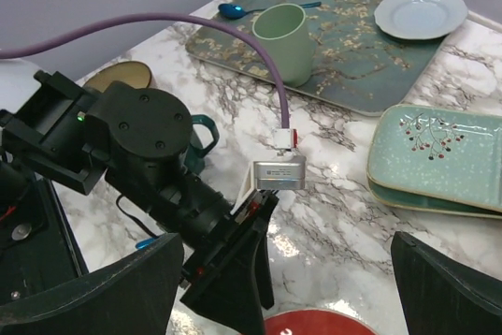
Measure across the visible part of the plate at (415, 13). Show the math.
Actual size ≈ 15.1 cm
Opposite edges: (374, 14), (467, 14)
Size in pixels = 467 - 374 = 93 px
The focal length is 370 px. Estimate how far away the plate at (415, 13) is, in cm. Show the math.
Distance from the camera = focal length * actual size / size in pixels = 370 * 15.1 / 93 = 60.1 cm
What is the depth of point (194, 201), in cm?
29.8
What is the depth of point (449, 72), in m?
0.557
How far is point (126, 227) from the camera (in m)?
0.510
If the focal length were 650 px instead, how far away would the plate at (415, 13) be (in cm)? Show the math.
Distance from the camera = focal length * actual size / size in pixels = 650 * 15.1 / 93 = 105.5 cm
